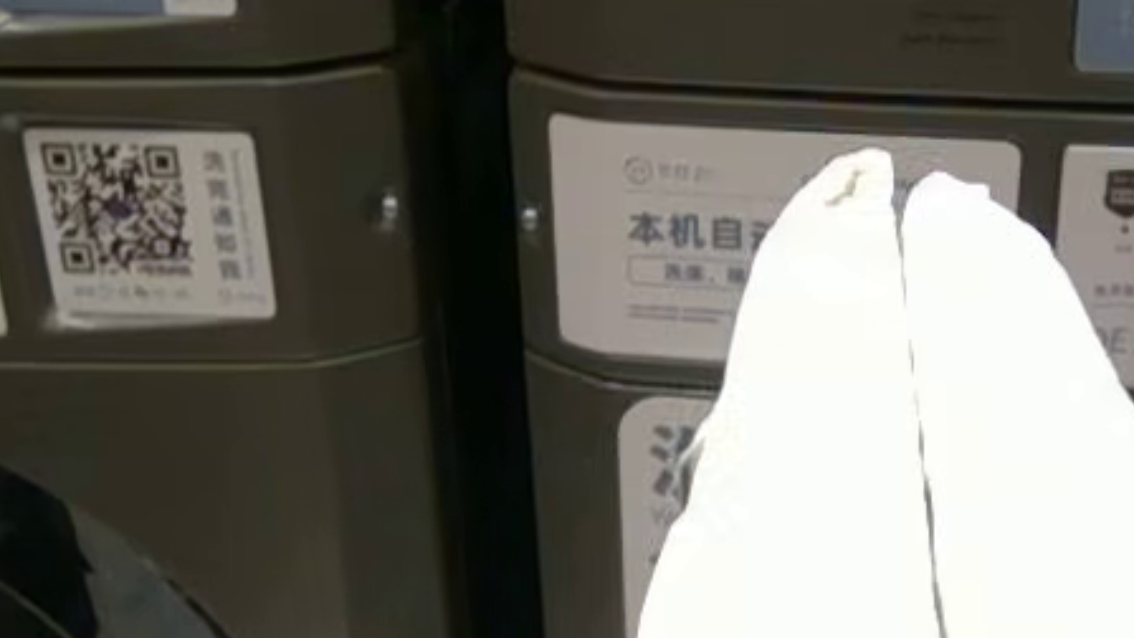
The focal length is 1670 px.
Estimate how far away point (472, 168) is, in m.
0.758
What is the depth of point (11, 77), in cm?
68.0
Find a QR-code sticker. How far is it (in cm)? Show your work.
Position in the image: (143, 188)
Edge pixels: (40, 226), (260, 223)
Size in the image = √((260 − 40)² + (226 − 223)²) = 220 px
Actual size ≈ 9.4 cm
Depth = focal length × actual size / size in the image = 1670 × 9.4 / 220 = 71.4 cm
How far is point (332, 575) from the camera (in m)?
0.794
